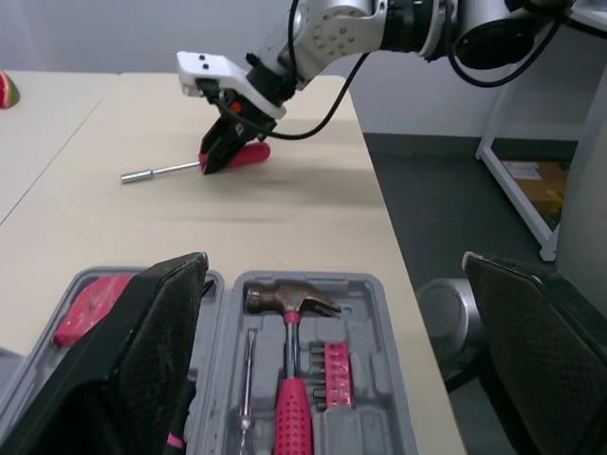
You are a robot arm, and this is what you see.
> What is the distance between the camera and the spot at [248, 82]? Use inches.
14 in
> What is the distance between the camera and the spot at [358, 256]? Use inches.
14 in
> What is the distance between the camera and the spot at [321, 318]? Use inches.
11 in
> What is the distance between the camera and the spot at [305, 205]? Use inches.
16 in
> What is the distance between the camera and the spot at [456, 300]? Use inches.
15 in
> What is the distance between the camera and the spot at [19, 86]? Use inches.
23 in
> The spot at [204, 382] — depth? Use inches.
9 in
